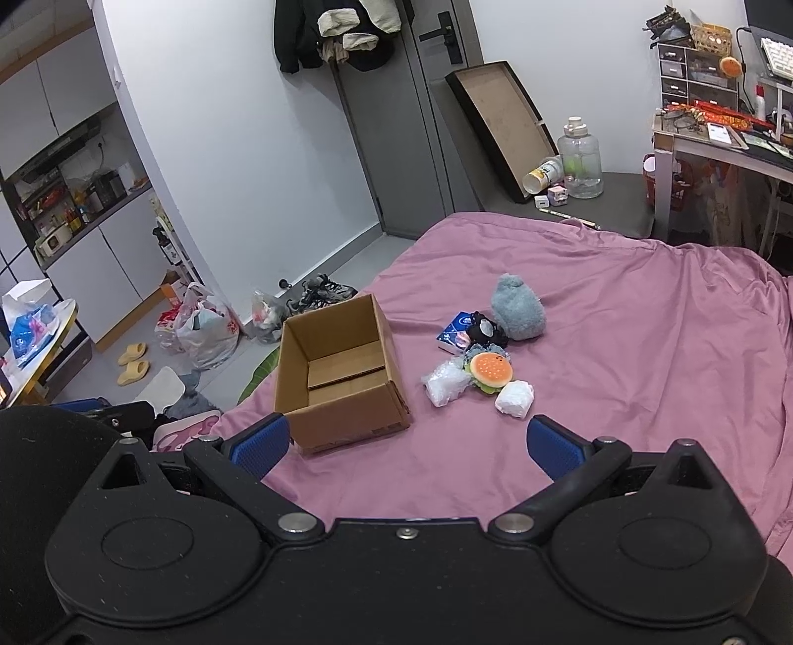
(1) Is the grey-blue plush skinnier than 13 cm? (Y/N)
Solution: Y
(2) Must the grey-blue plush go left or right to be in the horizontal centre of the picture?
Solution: left
